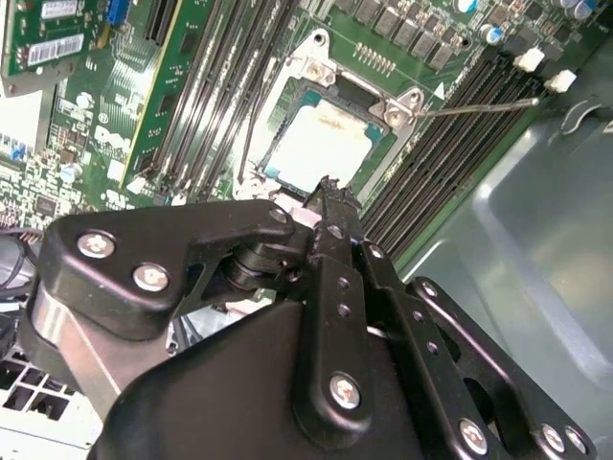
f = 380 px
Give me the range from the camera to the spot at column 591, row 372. roughly 5.0 in
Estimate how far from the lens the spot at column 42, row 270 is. roughly 2.6 in
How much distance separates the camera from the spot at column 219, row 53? roughly 7.1 in
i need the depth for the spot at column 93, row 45 roughly 6.4 in
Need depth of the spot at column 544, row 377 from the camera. roughly 5.6 in
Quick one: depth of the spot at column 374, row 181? roughly 8.6 in
